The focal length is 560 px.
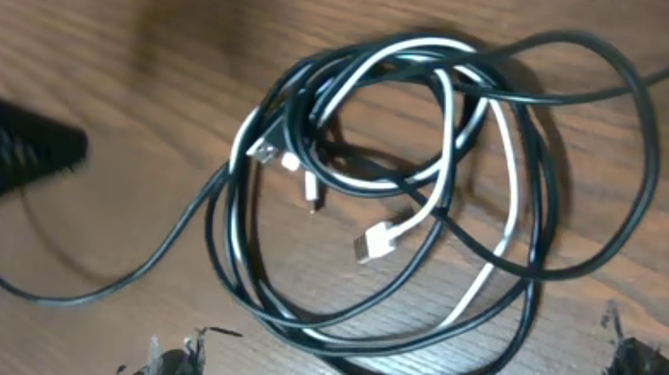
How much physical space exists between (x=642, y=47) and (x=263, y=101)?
0.188 meters

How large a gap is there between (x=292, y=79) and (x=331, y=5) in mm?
47

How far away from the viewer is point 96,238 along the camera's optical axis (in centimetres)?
36.5

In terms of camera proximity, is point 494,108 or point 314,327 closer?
point 494,108

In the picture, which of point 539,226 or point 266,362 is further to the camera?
point 266,362

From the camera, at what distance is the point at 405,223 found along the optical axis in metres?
0.256

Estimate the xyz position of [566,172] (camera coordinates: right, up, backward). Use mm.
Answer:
(107, 7, -245)

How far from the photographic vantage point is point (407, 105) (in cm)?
28.3

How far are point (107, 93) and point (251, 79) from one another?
0.109m

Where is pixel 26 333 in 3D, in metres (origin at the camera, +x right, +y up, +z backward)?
(-0.200, -0.096, -0.383)

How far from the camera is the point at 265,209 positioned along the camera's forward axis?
0.313 meters

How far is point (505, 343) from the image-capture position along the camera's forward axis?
0.248m

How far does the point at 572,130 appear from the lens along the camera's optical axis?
24.6 centimetres

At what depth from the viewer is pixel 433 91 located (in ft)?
0.901

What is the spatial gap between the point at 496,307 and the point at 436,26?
14.2 cm

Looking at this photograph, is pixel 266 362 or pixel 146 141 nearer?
pixel 266 362

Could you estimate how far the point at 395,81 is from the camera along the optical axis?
0.278 metres
